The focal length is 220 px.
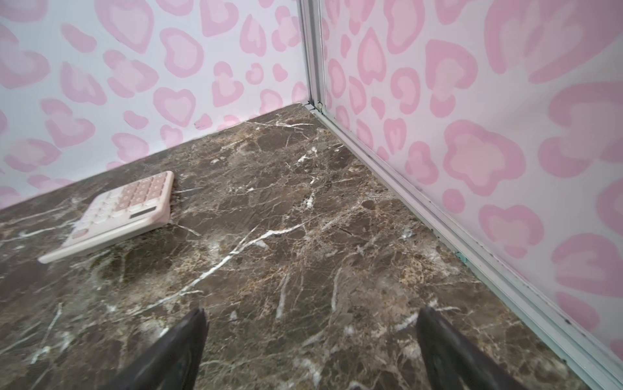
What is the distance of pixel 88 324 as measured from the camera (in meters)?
0.229

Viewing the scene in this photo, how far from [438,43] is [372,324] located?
0.936 ft

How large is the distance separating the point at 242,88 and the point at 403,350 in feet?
1.619

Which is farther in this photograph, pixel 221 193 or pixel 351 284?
pixel 221 193

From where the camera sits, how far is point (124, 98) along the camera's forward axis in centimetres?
39.4

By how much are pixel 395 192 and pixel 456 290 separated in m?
0.134

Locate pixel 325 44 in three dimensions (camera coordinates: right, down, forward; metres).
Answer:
(0.032, -0.289, 0.444)

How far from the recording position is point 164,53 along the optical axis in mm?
382

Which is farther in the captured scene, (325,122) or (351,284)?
(325,122)

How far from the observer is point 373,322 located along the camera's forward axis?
19.8 centimetres

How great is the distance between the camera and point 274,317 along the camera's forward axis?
0.211 m

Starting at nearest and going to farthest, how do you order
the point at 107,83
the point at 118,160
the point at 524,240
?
the point at 524,240
the point at 107,83
the point at 118,160

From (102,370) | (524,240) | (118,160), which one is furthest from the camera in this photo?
(118,160)

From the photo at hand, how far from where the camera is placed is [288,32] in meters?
0.442

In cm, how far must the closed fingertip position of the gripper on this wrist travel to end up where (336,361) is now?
12.1

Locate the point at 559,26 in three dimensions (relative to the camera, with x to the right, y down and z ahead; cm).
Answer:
(18.4, -11.7, 16.1)

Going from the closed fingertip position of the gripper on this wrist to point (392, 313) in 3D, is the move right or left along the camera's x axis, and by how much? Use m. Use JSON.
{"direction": "right", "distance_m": 0.077}

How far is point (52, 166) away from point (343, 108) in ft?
1.874

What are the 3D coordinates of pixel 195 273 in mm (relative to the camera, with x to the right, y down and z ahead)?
(-132, 83, 251)

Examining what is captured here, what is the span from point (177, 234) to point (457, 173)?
37.6 cm

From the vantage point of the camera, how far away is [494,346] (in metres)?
0.176

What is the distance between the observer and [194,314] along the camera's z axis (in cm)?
9.1

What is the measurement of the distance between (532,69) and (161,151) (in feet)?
1.863

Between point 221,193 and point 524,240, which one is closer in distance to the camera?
point 524,240

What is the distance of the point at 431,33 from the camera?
0.247 m

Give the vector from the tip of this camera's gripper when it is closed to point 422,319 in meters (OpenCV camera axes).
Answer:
(0.046, -0.004, -0.007)

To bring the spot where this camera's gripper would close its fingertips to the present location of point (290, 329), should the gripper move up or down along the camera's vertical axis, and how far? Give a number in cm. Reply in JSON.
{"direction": "down", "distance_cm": 6.5}
